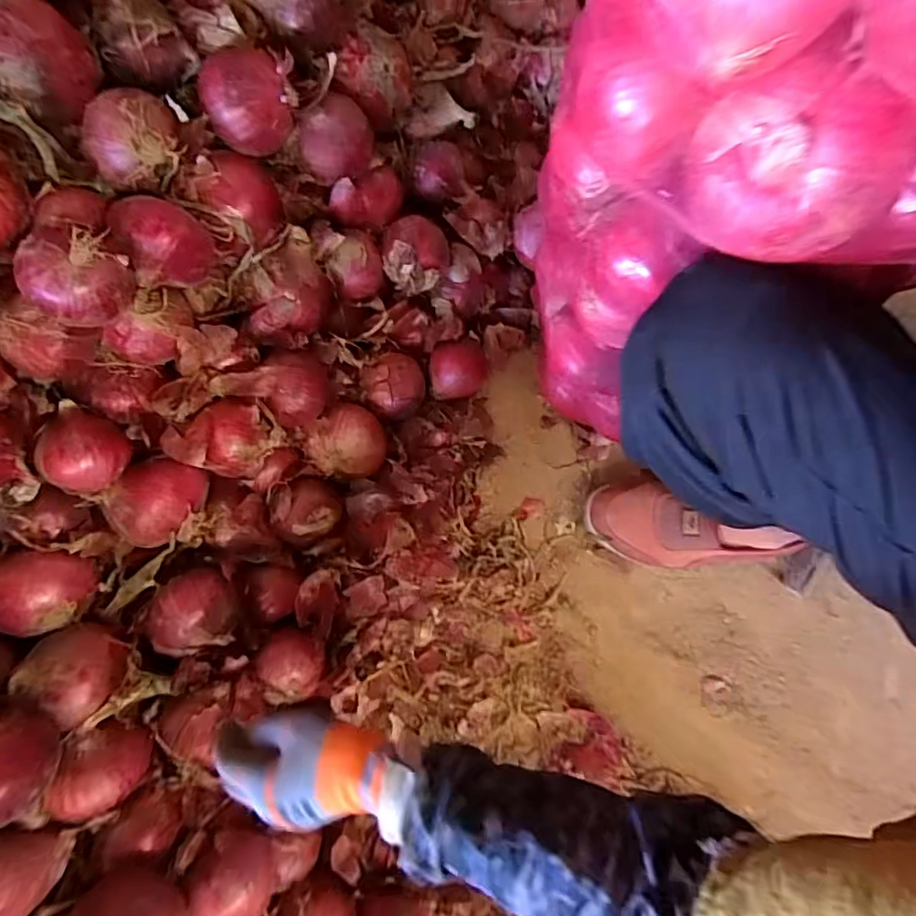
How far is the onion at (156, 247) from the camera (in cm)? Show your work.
Opposite edges: (112, 237), (213, 237)
True size ≈ 8.6 cm
Size in pixels = 213 - 112 = 101 px
Focal length ≈ 560 px
Depth = focal length × true size / size in pixels = 560 × 8.6 / 101 = 47.7 cm
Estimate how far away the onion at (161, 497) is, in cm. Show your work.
Opposite edges: (198, 468), (126, 542)
True size ≈ 10.0 cm
Size in pixels = √((198 - 126)² + (542 - 468)²) = 103 px
Depth = focal length × true size / size in pixels = 560 × 10.0 / 103 = 54.4 cm
